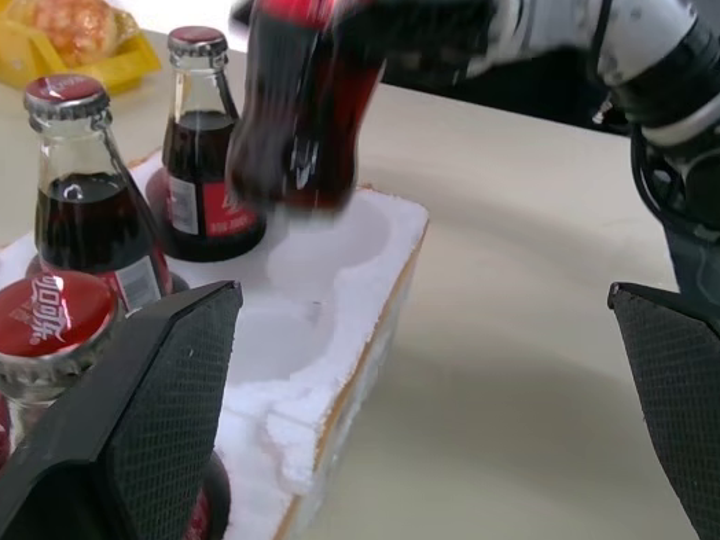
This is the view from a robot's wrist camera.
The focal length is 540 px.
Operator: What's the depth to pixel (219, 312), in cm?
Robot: 9.2 centimetres
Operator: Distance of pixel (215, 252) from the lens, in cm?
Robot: 30.9 centimetres
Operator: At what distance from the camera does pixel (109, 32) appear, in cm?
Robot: 61.0 centimetres
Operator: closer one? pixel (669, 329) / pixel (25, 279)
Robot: pixel (669, 329)
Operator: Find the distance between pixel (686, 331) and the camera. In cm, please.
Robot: 7.7 centimetres
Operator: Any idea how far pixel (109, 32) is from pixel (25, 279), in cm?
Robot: 59.0 centimetres
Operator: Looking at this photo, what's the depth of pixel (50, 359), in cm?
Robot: 11.5 centimetres
